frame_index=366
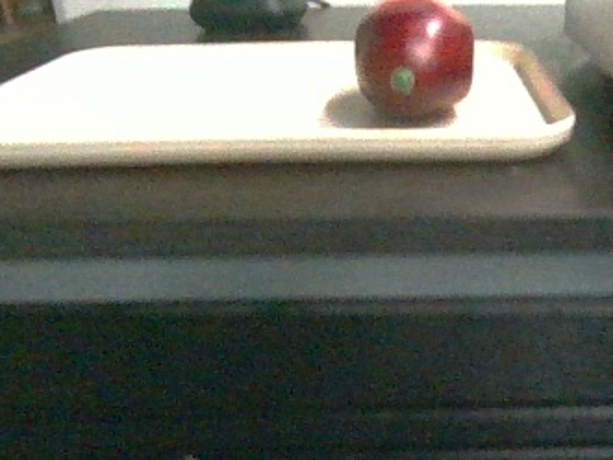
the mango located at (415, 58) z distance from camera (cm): 36.1
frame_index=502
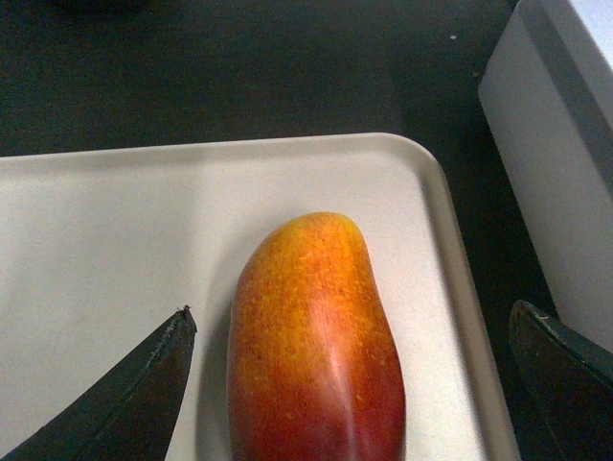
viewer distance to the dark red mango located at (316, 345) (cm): 11.2
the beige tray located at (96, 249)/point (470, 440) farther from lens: beige tray located at (96, 249)
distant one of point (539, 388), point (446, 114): point (446, 114)
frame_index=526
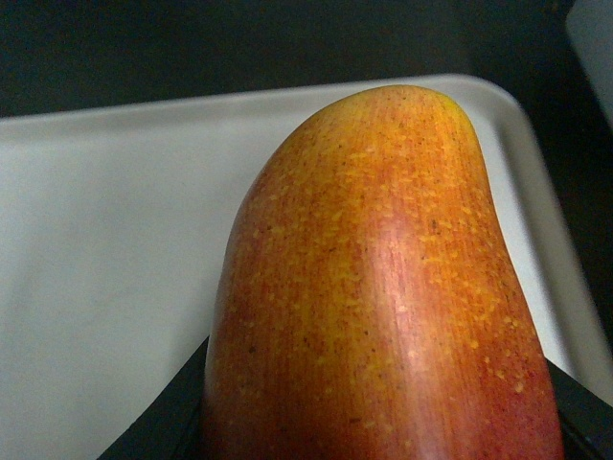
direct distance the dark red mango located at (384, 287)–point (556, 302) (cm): 11.4
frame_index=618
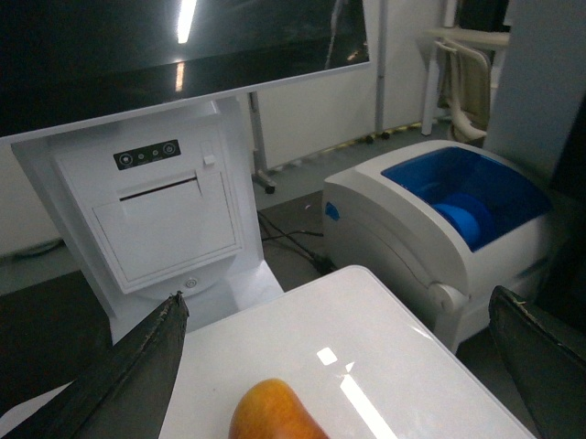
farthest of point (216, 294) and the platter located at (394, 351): point (216, 294)
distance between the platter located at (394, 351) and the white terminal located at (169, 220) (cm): 23.1
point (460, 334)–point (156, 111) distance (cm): 34.3
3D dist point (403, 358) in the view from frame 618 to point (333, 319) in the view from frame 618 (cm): 7.1
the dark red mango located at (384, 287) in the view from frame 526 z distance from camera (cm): 5.7
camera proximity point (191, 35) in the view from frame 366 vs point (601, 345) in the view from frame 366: point (601, 345) in the view from frame 366
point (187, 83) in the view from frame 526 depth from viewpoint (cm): 20.1
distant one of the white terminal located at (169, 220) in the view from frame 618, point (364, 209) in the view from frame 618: point (364, 209) in the view from frame 618
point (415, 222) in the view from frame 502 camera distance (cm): 19.6
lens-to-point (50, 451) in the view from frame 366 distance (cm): 33.8
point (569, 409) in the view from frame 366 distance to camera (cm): 29.6
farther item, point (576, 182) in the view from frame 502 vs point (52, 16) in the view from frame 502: point (52, 16) in the view from frame 502
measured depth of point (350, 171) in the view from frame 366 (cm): 33.7
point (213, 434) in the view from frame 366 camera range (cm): 32.1
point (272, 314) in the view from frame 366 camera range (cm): 29.8
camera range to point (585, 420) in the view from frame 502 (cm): 7.7
